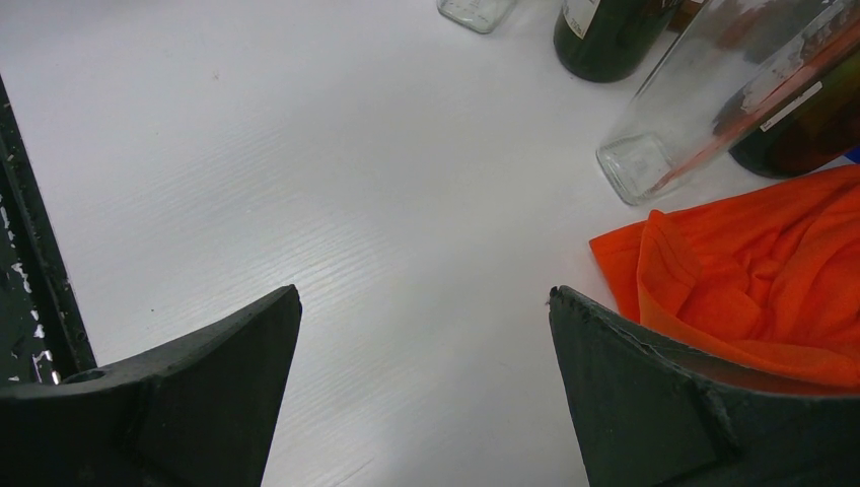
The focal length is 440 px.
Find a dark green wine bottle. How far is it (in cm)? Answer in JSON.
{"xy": [607, 29], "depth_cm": 29.2}
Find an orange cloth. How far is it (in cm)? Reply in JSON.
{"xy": [732, 273], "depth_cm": 27.0}
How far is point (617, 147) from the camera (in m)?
0.321
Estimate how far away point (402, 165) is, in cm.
31.6
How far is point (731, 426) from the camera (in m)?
0.060
